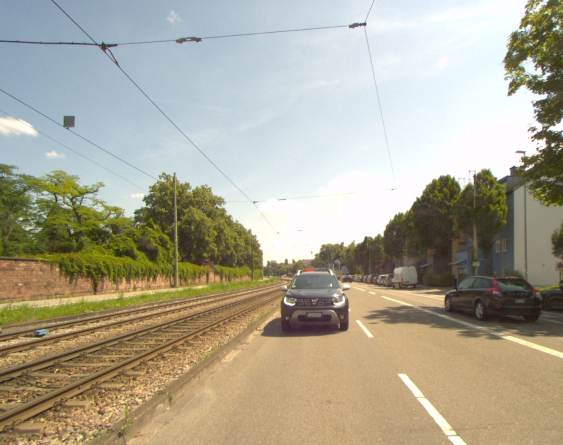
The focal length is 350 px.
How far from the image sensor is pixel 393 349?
6757 millimetres

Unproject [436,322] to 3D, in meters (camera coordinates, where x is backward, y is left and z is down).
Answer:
(-10.26, -5.00, 3.15)

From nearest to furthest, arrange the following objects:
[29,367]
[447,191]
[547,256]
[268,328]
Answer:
[29,367] < [268,328] < [547,256] < [447,191]

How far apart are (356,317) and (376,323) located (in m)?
1.49

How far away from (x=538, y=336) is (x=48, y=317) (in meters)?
14.6

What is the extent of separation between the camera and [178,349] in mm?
7706

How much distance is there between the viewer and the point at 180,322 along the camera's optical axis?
1158 centimetres

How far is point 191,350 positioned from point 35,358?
10.2 feet

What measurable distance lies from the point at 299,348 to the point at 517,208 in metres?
31.3

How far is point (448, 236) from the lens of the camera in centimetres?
3842

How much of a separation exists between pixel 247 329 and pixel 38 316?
694 cm

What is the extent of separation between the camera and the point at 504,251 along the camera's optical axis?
31265 millimetres

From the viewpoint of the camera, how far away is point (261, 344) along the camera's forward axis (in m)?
8.12

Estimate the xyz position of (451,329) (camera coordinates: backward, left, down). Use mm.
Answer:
(-8783, -4712, 2927)

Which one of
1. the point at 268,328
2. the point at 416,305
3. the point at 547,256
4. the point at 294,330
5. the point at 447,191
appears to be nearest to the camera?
the point at 294,330

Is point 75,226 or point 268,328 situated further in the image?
point 75,226

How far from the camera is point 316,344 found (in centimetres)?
773

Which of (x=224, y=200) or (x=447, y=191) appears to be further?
(x=224, y=200)

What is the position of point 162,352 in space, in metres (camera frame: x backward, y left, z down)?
(-7.19, 2.43, 2.71)

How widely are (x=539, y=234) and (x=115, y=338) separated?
113ft

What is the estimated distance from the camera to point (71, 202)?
148 ft

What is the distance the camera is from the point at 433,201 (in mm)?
39572

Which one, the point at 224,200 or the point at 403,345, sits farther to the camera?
the point at 224,200
